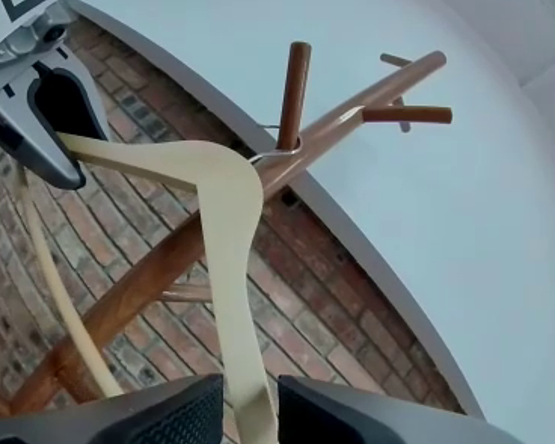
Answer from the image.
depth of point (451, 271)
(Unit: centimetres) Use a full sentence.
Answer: Point (451, 271) sits 44.1 cm from the camera.
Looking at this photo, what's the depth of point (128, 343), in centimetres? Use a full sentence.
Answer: The depth of point (128, 343) is 39.2 cm.
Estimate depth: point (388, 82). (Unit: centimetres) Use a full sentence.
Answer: The depth of point (388, 82) is 25.5 cm.
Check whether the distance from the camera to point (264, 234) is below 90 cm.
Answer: Yes
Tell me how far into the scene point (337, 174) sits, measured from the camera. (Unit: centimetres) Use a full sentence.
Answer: In camera coordinates, point (337, 174) has a depth of 43.1 cm.
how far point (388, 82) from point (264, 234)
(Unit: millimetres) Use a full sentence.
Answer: The segment joining point (388, 82) and point (264, 234) has a length of 370 mm.
